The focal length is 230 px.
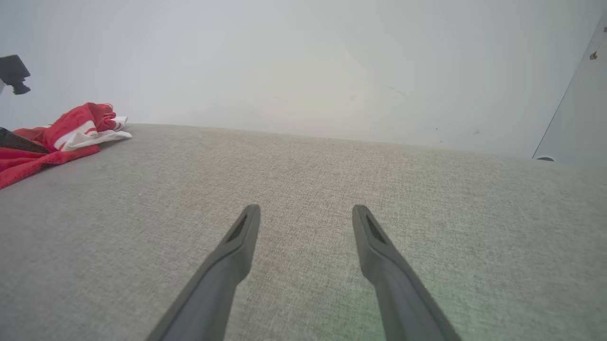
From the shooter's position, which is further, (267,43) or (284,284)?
(267,43)

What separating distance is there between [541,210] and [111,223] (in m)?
0.30

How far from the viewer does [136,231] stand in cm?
15.6

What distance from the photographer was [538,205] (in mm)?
160

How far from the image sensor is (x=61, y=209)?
18.3cm

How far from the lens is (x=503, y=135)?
15.29 inches

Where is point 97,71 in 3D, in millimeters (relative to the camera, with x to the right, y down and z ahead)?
(-558, -268, 619)

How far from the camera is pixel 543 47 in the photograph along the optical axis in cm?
31.4

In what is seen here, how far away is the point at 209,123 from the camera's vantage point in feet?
1.91

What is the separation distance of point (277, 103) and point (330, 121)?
11.9 centimetres

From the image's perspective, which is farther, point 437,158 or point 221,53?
point 221,53

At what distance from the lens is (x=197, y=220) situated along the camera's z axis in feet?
0.53

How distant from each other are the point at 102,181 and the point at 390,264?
25.5 centimetres

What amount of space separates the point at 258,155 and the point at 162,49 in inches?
18.23

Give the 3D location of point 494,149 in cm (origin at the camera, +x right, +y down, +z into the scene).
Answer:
(33.3, -3.5, 40.4)

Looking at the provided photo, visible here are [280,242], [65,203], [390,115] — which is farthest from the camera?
[390,115]

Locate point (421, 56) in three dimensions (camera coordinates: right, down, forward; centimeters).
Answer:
(18.8, -18.1, 37.1)

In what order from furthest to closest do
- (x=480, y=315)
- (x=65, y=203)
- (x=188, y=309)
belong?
(x=65, y=203)
(x=480, y=315)
(x=188, y=309)

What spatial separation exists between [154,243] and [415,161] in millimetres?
216

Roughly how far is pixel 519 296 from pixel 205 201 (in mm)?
195

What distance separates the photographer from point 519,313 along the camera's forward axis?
0.333 feet

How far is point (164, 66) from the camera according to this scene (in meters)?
0.54

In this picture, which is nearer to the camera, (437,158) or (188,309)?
(188,309)
